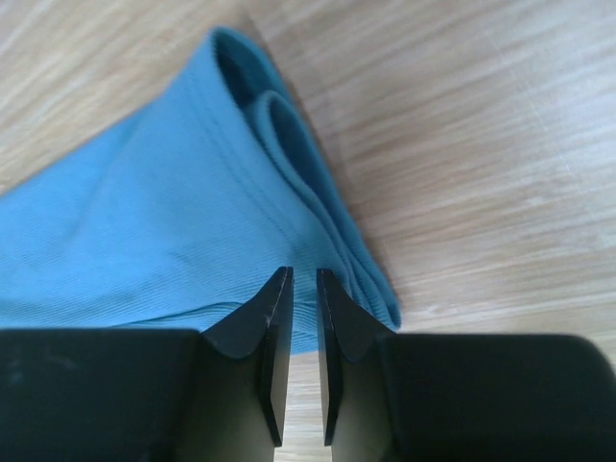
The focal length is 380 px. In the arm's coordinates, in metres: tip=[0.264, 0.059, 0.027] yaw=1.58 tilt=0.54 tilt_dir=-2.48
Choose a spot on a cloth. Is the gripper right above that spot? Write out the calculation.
Cloth: at (161, 223)
Spot straight below the gripper: (306, 269)
Gap right in the picture ≈ -0.069 m
Gap up in the picture ≈ 0.010 m
Picture right, in the arm's axes = (cos(yaw), sin(yaw)) = (cos(1.58), sin(1.58)) = (-0.009, 1.000)
Picture up, in the arm's axes = (-sin(yaw), cos(yaw)) = (-1.000, -0.009)
Move = gap right * picture right + gap up * picture up = -0.069 * (-0.009, 1.000) + 0.010 * (-1.000, -0.009) = (-0.009, -0.069) m
New position = tip + move = (0.264, 0.059) + (-0.009, -0.069) = (0.255, -0.010) m
Length of the move = sqrt((-0.009)^2 + (-0.069)^2) = 0.070 m
Lined up (within 0.02 m)? 0.070 >= 0.02, so no
